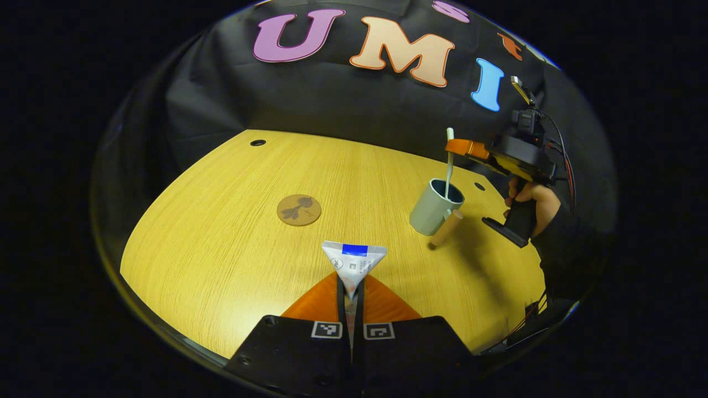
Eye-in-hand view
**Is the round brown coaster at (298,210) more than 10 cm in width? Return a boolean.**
false

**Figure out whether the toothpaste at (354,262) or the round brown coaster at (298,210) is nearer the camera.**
toothpaste

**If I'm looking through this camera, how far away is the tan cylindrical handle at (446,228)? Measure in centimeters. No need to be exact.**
25

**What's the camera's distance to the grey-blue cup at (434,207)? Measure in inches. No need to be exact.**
11

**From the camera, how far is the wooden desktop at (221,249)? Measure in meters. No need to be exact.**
0.22

